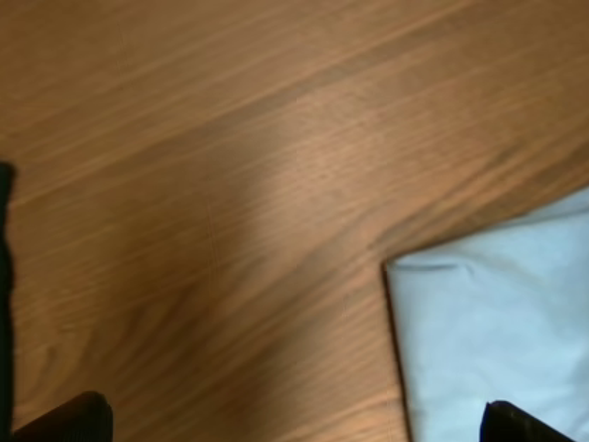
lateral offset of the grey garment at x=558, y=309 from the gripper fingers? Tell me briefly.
18.0 centimeters right, approximately.
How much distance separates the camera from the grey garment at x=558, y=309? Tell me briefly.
Roughly 31.3 centimeters from the viewpoint.
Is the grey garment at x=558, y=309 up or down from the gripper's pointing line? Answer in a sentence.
Move the gripper down.
